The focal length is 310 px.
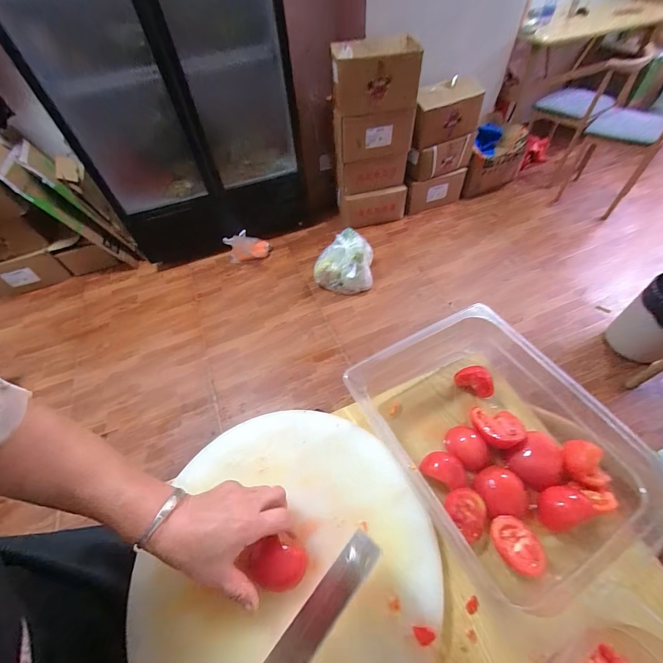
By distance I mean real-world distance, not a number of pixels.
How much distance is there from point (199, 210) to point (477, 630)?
177.0 centimetres

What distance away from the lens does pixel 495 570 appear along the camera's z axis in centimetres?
37.2

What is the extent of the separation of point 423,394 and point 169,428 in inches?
44.17

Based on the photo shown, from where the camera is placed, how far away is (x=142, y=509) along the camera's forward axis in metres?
0.309

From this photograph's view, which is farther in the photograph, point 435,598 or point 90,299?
point 90,299

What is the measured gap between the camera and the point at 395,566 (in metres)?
0.363

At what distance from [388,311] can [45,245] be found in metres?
1.803

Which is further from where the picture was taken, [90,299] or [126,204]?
[90,299]

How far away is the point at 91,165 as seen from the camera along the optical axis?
55.23 inches

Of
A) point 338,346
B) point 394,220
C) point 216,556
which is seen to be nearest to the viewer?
point 216,556

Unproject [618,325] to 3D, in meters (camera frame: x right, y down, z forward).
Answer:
(1.191, -0.025, 1.283)

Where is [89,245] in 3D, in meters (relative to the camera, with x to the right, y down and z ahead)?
(-1.291, -0.459, 1.647)

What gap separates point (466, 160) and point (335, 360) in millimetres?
1649

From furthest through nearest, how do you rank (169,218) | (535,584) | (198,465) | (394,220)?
(394,220), (169,218), (198,465), (535,584)

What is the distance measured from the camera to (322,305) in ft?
5.339

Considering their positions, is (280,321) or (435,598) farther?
(280,321)

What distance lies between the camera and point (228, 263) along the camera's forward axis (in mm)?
1752

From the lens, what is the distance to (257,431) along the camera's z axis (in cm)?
47.1

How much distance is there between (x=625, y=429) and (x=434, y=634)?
0.323m

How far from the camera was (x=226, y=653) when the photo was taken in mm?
348

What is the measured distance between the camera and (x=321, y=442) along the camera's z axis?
45.0cm

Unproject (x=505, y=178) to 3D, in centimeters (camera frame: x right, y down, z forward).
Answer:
(121.2, -106.5, 214.7)

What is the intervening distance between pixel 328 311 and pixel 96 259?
131.6 centimetres
